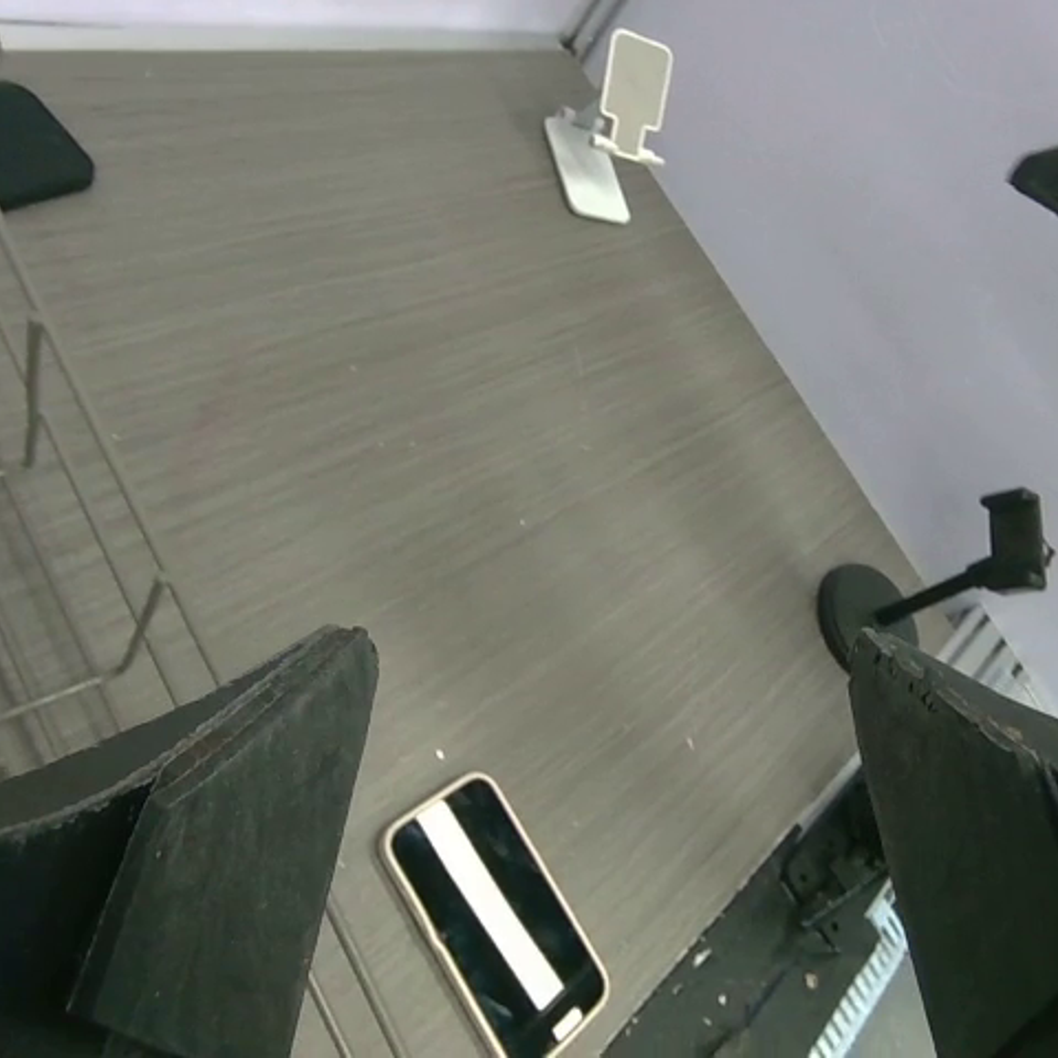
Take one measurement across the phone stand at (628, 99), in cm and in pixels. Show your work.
Real size ≈ 15.4 cm
Opposite edges: (567, 203), (662, 44)
Size in pixels = √((662 − 567)² + (203 − 44)²) = 185 px
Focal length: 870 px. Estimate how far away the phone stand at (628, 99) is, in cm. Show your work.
Depth = focal length × real size / size in pixels = 870 × 15.4 / 185 = 72.4 cm
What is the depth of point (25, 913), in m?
0.061
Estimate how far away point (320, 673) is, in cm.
12.1
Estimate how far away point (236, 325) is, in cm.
54.2
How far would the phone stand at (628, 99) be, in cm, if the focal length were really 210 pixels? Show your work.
Depth = focal length × real size / size in pixels = 210 × 15.4 / 185 = 17.5 cm
